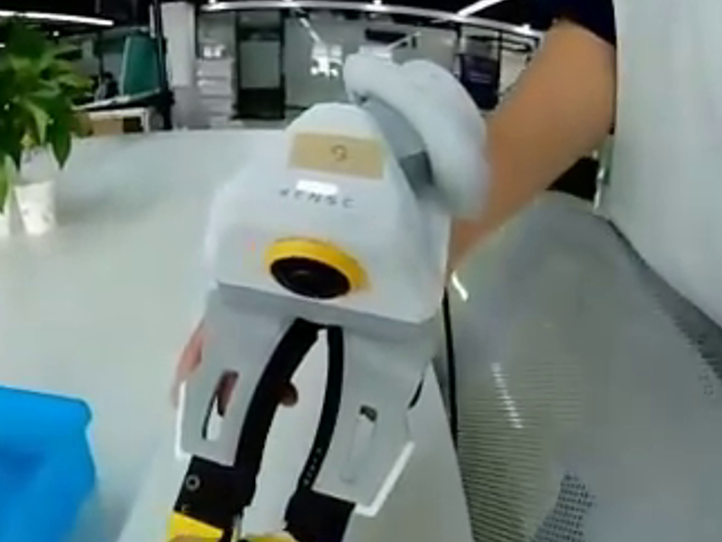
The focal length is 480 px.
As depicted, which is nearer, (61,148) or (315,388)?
(315,388)

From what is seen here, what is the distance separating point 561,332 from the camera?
31.4cm

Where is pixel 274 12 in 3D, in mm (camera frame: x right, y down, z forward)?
(-844, -3203, 5165)

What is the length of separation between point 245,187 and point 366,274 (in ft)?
0.130

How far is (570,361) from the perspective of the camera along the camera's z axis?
296mm

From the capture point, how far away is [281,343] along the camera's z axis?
169 mm

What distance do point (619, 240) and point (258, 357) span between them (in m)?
0.255

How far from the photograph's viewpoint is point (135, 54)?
1.525 metres

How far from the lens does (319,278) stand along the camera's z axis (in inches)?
5.05

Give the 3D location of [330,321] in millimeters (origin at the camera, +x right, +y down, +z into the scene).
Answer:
(-10, 17, 164)

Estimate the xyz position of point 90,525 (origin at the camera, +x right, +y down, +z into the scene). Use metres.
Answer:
(-0.137, 0.136, 0.195)

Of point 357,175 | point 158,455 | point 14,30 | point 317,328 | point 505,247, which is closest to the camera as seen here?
point 357,175

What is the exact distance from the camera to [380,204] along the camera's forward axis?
119 mm

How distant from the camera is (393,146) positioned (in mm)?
134

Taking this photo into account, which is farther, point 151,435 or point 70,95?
point 70,95

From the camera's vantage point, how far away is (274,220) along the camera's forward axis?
0.118 metres

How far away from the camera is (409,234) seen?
0.411 feet

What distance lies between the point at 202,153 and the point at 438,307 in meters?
1.192

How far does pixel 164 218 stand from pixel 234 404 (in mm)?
587

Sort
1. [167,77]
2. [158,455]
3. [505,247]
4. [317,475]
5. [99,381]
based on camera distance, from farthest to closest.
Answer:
1. [167,77]
2. [505,247]
3. [99,381]
4. [158,455]
5. [317,475]

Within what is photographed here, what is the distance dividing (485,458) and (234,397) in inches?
8.32

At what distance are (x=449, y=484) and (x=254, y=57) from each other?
5947 mm

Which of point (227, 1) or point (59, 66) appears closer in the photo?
point (59, 66)
